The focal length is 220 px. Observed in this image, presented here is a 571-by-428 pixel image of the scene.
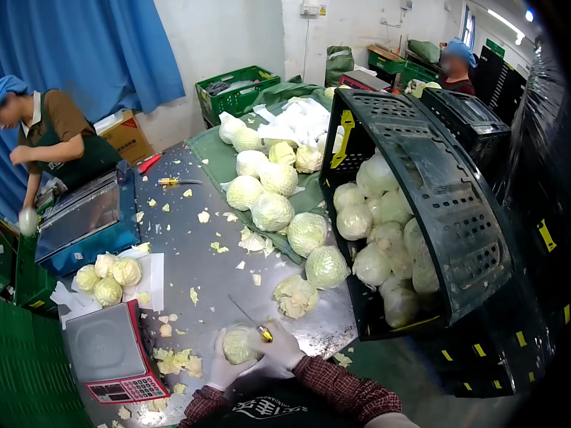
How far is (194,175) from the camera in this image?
836 mm

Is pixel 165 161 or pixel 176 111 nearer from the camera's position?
pixel 165 161

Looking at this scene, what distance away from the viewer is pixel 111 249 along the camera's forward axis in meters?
0.610

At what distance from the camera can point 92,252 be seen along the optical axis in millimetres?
585

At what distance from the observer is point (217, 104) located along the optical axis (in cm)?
136.8

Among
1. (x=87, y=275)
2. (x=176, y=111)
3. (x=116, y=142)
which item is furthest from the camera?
(x=176, y=111)

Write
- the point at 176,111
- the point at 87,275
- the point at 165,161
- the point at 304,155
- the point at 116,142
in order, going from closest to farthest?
the point at 87,275 → the point at 304,155 → the point at 165,161 → the point at 116,142 → the point at 176,111

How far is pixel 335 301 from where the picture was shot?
0.604 metres

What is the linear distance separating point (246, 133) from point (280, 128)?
0.498ft

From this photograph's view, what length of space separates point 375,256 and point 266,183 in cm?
41.5

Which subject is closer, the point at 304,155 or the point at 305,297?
the point at 305,297

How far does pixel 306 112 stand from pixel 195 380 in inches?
43.60

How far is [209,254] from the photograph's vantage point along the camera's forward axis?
665mm

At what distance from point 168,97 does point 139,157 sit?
1.689ft

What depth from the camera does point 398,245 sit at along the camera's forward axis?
485 millimetres

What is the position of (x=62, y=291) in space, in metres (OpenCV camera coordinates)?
(-0.821, 0.318, 0.463)

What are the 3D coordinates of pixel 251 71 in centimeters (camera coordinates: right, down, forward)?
(-26.0, -125.4, 162.9)

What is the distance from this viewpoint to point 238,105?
149.6cm

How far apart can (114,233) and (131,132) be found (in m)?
0.991

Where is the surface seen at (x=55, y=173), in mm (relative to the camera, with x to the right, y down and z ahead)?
(-1128, -195, 616)

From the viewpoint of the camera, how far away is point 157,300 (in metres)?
0.554

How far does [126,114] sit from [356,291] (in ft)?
5.566

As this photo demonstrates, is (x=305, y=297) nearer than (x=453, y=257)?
No
